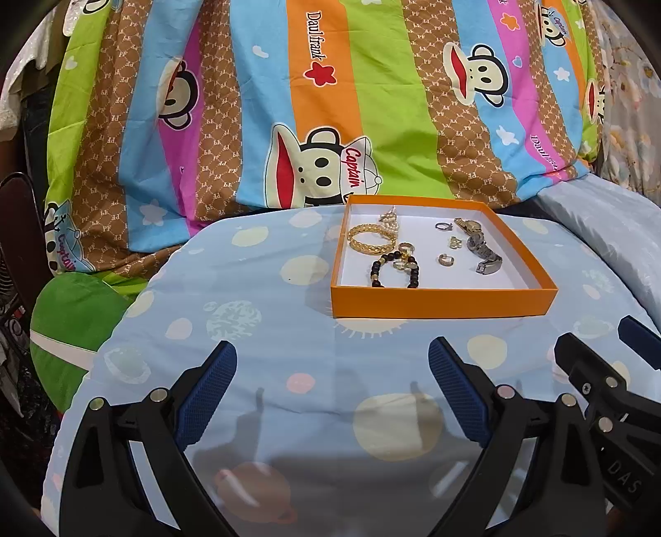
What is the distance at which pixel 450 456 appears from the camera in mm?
104

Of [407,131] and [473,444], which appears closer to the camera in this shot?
[473,444]

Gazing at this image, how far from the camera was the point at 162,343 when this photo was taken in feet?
0.616

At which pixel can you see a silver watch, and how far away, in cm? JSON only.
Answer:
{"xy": [481, 252], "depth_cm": 25.8}

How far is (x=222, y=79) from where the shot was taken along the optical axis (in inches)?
16.27

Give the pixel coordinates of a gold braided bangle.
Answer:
(369, 238)

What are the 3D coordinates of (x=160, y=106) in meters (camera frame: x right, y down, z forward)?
(-0.343, -0.327, 0.348)

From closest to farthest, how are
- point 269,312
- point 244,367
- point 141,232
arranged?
point 244,367
point 269,312
point 141,232

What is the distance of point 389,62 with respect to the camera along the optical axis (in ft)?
1.343

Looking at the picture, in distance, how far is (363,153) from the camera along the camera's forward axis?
1.444 ft

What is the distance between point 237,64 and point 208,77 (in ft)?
0.370

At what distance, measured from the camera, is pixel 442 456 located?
0.348 feet

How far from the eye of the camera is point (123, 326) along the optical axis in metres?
0.204

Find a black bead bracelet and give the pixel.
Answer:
(394,270)

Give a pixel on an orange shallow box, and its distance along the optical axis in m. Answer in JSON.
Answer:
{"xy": [443, 305], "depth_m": 0.183}

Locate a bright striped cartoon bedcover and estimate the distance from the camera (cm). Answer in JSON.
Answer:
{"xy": [331, 103], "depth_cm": 41.9}

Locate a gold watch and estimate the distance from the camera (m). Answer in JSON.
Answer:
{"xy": [469, 225], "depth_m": 0.299}

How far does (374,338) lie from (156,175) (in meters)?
0.526

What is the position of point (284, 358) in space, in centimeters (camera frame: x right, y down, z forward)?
(-3.3, 6.6, 17.6)

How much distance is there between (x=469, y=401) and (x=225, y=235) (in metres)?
0.355

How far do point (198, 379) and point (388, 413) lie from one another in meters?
0.113

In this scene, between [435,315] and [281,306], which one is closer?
[435,315]

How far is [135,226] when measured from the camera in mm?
409
